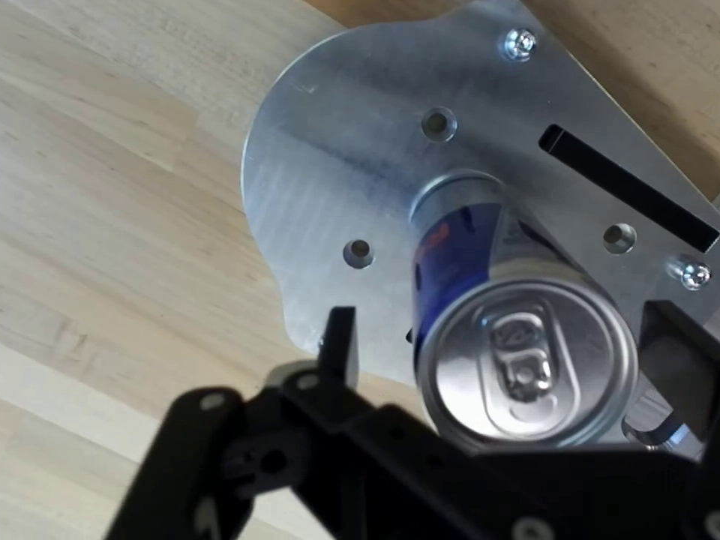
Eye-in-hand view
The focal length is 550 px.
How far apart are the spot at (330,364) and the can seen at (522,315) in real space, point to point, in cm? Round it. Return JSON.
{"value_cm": 5}
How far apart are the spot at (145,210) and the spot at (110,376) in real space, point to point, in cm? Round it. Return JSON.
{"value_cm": 10}
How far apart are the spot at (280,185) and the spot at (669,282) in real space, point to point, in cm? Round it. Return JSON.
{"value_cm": 20}
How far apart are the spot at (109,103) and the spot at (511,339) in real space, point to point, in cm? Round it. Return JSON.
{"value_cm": 22}
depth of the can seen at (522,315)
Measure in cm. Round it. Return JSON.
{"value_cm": 14}
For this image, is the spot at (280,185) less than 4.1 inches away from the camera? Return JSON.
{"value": false}
